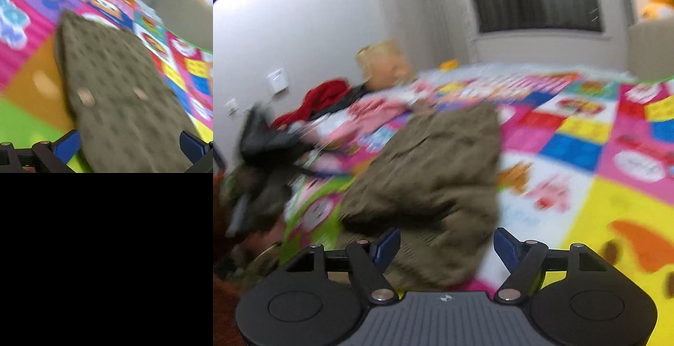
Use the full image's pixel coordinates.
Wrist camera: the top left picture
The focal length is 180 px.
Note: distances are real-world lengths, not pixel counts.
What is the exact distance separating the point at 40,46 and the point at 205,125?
1.519 feet

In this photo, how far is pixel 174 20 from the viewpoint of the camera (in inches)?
43.49

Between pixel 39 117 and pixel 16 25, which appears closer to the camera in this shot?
pixel 39 117

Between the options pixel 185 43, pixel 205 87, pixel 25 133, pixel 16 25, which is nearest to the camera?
pixel 25 133

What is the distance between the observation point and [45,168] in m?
0.075

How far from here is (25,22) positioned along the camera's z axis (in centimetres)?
25.5

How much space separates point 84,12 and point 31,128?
1.071 feet

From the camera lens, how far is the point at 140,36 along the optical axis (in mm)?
583

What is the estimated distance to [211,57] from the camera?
730mm

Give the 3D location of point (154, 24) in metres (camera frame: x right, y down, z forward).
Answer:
(0.233, -0.309, 0.829)

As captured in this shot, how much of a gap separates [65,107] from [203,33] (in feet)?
3.080

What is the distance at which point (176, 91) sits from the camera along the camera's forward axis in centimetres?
44.6

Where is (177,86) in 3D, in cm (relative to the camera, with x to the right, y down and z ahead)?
(19.9, -0.1, 47.6)

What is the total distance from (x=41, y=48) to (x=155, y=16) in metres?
1.076

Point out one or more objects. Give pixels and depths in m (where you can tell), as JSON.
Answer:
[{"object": "colourful play mat", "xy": [16, 80], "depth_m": 0.185}, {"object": "olive-brown knitted garment", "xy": [112, 80]}]

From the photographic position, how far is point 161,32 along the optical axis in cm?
82.2

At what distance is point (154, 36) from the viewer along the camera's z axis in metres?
0.711

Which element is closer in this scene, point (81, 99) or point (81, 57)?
point (81, 99)
